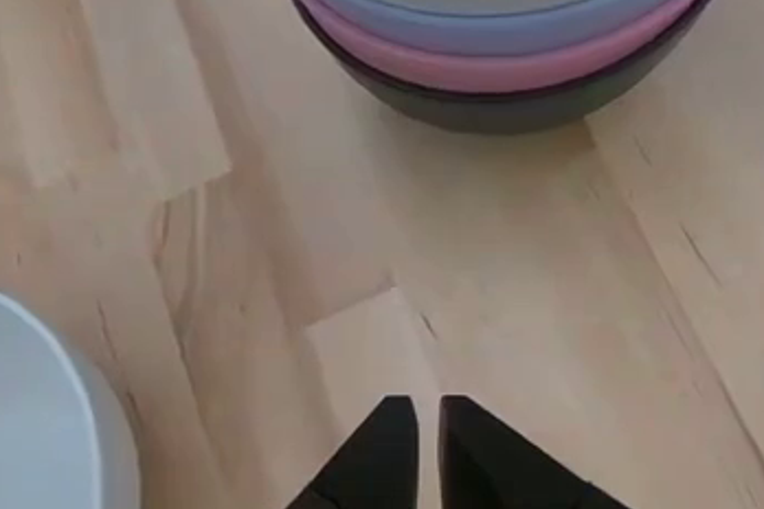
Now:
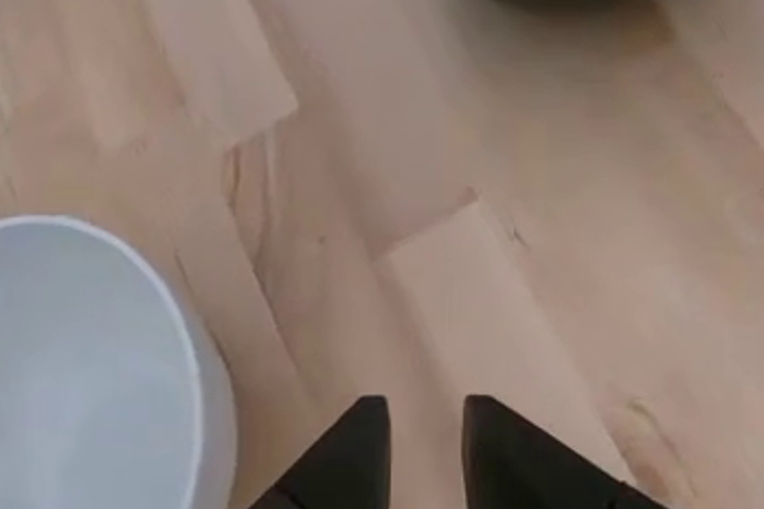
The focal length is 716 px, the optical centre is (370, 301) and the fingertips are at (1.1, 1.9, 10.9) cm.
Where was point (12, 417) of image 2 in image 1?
out of view
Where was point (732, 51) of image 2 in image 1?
[645, 172]
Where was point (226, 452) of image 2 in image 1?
out of view
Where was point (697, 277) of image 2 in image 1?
[590, 385]
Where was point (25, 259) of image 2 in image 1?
out of view
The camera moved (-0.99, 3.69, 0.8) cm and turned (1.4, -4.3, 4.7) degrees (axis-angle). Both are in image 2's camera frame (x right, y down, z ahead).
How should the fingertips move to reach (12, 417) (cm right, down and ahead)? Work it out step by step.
In image 1: out of view, so can't triangulate
Estimated depth ~ 27.7 cm
Right of the camera ~ -14.0 cm
Down from the camera ~ 4.5 cm
Offset = (right, down, depth) - fingertips = (-14.0, 4.5, 27.7) - (1.1, 1.9, 10.9) = (-15.1, 2.6, 16.8) cm
Between the fingers? no
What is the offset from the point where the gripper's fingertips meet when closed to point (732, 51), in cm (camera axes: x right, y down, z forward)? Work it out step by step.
In image 1: (645, 172)
Lens distortion: small
With the camera's turn undone = (645, 172) rotated by (-1.4, 4.3, -4.7) degrees = (696, 161)
Parallax in y = 161 - 51 = 110 px
Pixels from centre = 161 - 301 = -140 px
Depth = (focal length * move down - pixels from centre * move ahead) / parallax = (716 * 3.69 - (-140) * 0.8) / 110 = (2642.04 - (-112)) / 110 = 2754.04 / 110 = 25.0 cm
Right of the camera ~ 12.8 cm
Down from the camera ~ -8.8 cm
Offset = (right, down, depth) - fingertips = (12.8, -8.8, 25.0) - (1.1, 1.9, 10.9) = (11.7, -10.7, 14.1) cm
Between the fingers? no
